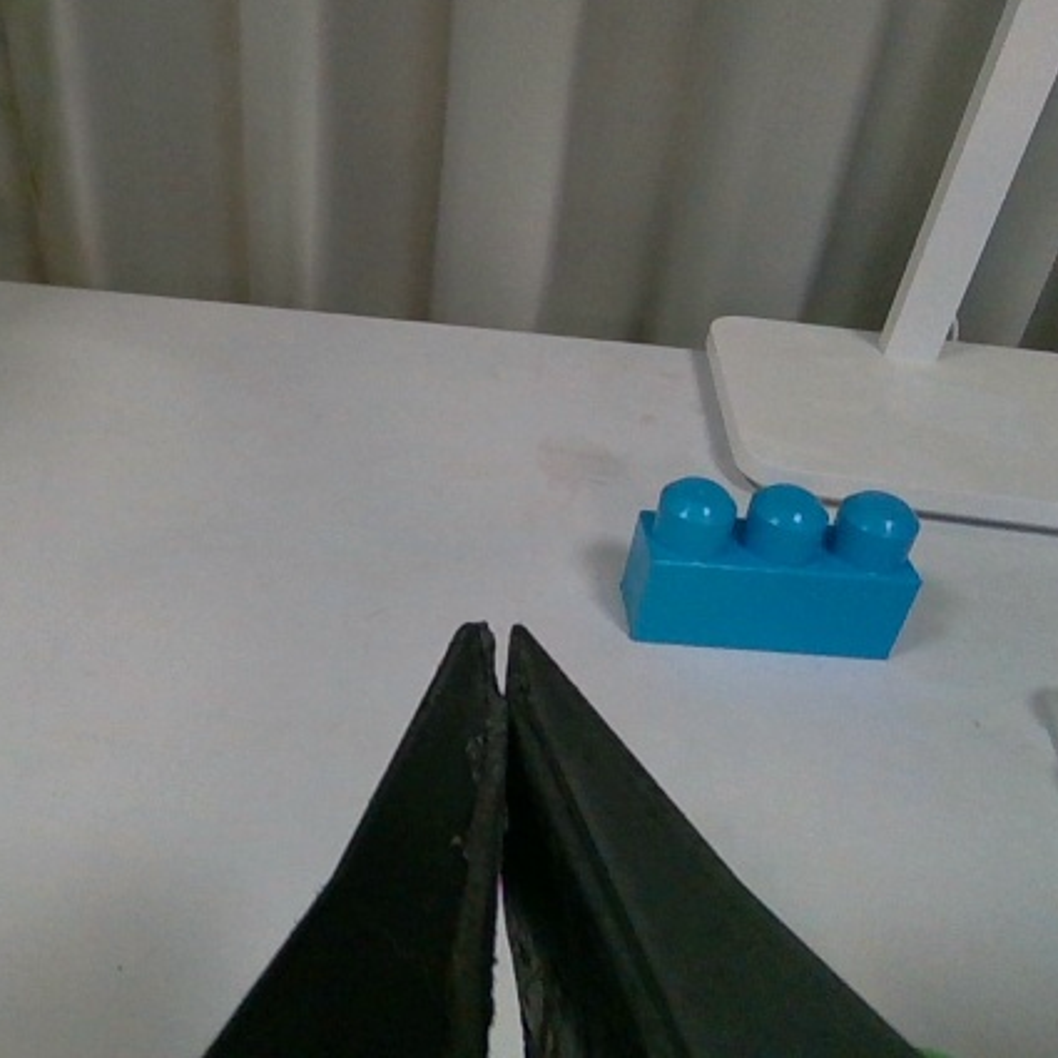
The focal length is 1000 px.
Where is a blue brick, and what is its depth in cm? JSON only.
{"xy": [782, 578], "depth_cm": 35.0}
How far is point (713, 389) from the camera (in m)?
0.54
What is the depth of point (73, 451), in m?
0.46
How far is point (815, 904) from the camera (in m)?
0.28
